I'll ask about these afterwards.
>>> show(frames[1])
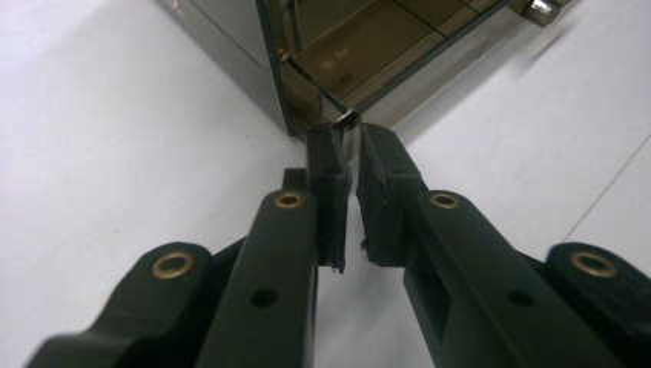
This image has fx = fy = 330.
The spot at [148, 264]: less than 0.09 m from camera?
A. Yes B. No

A.

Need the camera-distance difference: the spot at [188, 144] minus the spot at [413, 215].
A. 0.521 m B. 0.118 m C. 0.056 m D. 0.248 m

C.

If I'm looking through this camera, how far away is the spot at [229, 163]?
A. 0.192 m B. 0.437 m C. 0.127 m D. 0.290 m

C.

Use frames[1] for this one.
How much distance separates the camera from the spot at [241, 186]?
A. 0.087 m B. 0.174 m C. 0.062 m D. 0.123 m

D.

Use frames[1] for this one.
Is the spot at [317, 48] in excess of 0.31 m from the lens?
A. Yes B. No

B.

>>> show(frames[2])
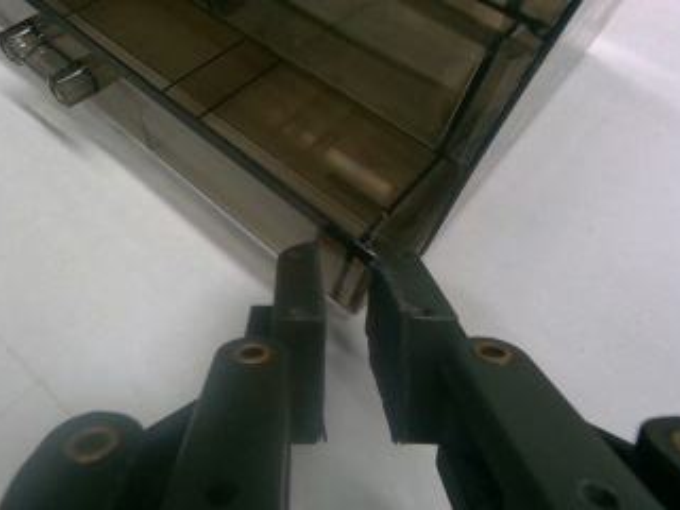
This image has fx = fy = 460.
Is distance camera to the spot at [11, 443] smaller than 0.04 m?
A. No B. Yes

A.

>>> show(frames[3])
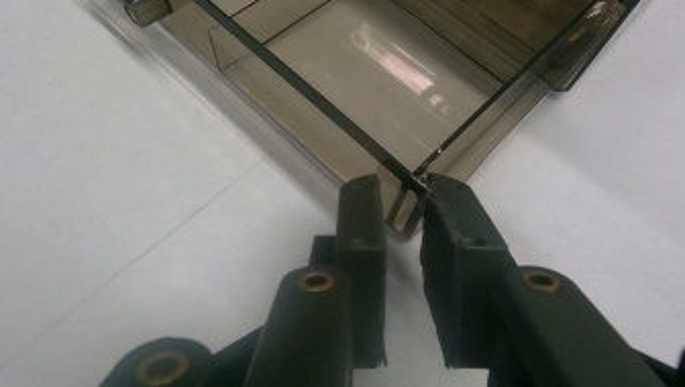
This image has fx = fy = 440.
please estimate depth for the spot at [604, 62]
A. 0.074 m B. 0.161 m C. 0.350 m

B.

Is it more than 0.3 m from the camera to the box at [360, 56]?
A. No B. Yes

A.

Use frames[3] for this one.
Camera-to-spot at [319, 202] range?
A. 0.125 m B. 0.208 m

A.

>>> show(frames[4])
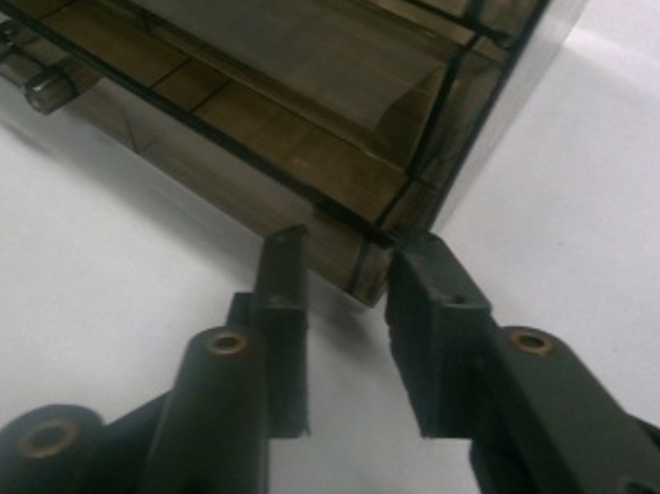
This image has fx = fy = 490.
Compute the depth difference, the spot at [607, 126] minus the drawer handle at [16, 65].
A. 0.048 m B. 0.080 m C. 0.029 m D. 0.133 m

A.

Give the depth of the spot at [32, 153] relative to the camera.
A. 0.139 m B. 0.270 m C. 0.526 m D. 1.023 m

A.

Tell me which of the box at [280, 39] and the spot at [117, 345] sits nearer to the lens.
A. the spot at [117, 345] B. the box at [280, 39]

B.

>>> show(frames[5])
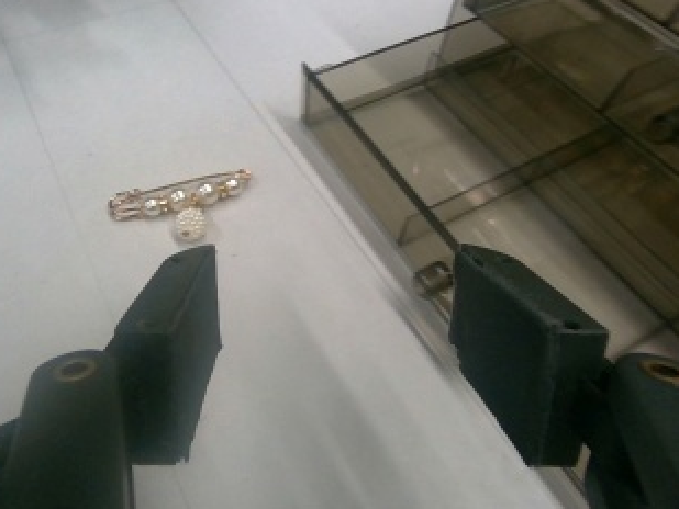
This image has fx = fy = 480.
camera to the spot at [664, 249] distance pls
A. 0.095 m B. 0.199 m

B.

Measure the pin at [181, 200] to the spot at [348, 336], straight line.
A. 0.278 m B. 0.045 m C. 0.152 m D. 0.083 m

D.

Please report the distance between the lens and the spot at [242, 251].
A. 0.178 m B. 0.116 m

A.

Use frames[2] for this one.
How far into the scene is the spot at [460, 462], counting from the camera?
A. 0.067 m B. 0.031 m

A.

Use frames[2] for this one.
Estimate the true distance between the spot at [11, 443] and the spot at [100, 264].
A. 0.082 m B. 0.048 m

B.

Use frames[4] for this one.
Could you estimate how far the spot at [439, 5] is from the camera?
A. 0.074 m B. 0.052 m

A.

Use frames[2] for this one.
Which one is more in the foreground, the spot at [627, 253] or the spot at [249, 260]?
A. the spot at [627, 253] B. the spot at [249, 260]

B.

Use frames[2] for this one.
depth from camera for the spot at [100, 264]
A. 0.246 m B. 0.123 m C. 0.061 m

B.

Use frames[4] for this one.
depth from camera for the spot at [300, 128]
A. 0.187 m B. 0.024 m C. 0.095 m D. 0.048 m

C.

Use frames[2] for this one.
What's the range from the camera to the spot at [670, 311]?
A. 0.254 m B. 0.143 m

B.

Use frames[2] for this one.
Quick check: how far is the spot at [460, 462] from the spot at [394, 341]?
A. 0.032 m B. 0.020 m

B.

